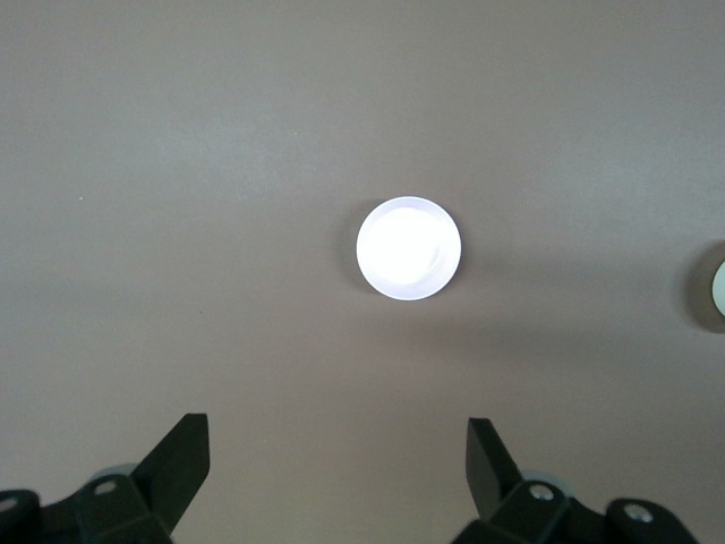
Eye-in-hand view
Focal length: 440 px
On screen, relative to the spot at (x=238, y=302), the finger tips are lower.
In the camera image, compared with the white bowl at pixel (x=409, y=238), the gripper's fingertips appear lower.
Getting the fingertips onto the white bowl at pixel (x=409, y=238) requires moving 6.2cm right, 7.6cm up and 37.0cm forward.
